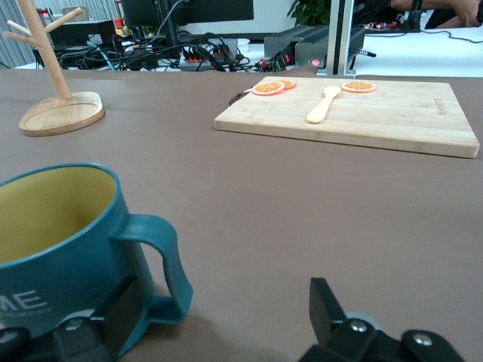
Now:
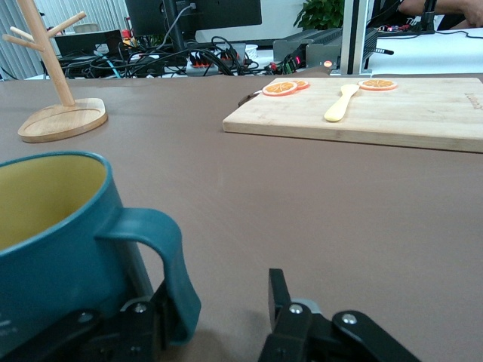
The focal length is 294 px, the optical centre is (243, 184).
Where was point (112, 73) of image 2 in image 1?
[106, 64]
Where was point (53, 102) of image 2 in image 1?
[49, 94]
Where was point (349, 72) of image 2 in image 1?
[334, 72]
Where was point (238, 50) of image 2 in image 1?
[230, 46]
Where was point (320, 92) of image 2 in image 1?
[305, 93]
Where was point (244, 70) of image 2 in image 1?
[236, 66]
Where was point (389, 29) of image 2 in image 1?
[378, 26]
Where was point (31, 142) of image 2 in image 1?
[32, 136]
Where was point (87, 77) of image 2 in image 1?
[80, 68]
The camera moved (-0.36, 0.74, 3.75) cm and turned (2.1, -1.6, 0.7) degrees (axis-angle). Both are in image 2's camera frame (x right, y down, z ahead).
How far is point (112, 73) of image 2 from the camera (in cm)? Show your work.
In image 1: (106, 64)
Lens distortion: small
Corrected for the turn = (106, 64) rotated by (-2.1, 1.6, -0.7) degrees = (116, 79)
Shift in y = 79 - 73 = 6 px, too small to triangulate
Depth by eye ≈ 89.7 cm
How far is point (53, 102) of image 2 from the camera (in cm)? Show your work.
In image 1: (49, 94)
Lens distortion: small
Corrected for the turn = (49, 94) rotated by (-2.1, 1.6, -0.7) degrees = (61, 109)
Shift in x = 61 - 53 = 8 px, too small to triangulate
Depth by eye ≈ 67.3 cm
